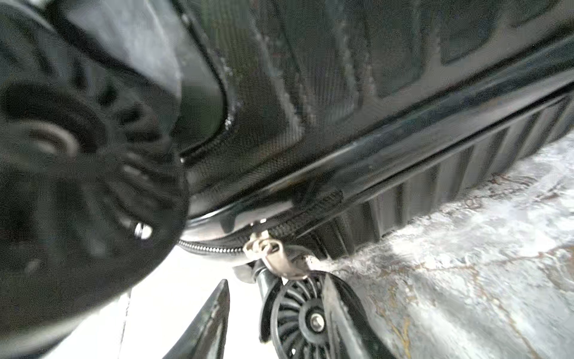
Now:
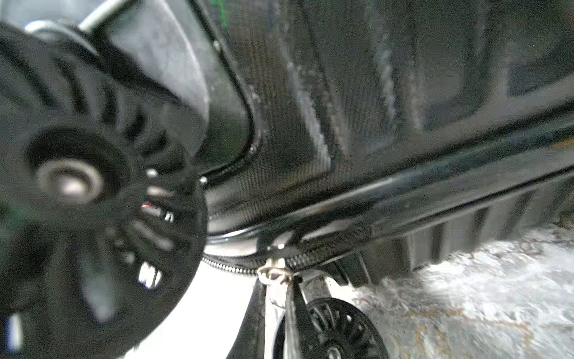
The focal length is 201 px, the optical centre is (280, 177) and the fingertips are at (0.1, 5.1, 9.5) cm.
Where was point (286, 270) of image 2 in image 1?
[270, 239]
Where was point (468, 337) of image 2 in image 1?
[431, 285]
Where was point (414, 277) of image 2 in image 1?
[384, 242]
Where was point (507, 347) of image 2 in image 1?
[461, 286]
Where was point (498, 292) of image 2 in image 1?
[451, 243]
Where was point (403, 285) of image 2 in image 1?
[376, 251]
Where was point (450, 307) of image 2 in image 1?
[414, 262]
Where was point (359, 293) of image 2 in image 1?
[338, 265]
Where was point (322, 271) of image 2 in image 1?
[302, 247]
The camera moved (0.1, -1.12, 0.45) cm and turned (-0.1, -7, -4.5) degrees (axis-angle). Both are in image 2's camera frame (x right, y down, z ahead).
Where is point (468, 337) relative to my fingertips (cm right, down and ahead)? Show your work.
Match in image 1: (431, 285)
Lens distortion: small
Corrected for the turn = (431, 285) rotated by (0.1, 7, 4.5) degrees = (463, 310)
Disparity in y = 310 - 337 = -27 px
Pixels from centre = 310 - 177 = 133 px
Depth = (focal length * move down - pixels from centre * move ahead) / disparity = (201 * (-1.12) - 133 * 0.45) / (-27) = (-225.12 - 59.85) / (-27) = -284.97 / (-27) = 10.6 cm
Right of the camera ≈ 9.9 cm
Down from the camera ≈ 7.9 cm
Offset = (right, down, depth) - fingertips = (9.9, 7.9, 10.6) - (0.1, 5.1, 9.5) = (9.8, 2.8, 1.1) cm
Is that point where the fingertips would close? no
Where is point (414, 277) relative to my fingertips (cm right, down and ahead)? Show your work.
Match in image 1: (384, 242)
Lens distortion: small, but non-square pixels can throw off triangulation
Depth ≈ 13.9 cm
Right of the camera ≈ 9.3 cm
Down from the camera ≈ 6.4 cm
Offset = (right, down, depth) - fingertips = (9.3, 6.4, 13.9) - (0.1, 5.1, 9.5) = (9.2, 1.3, 4.4) cm
Is that point where the fingertips would close? no
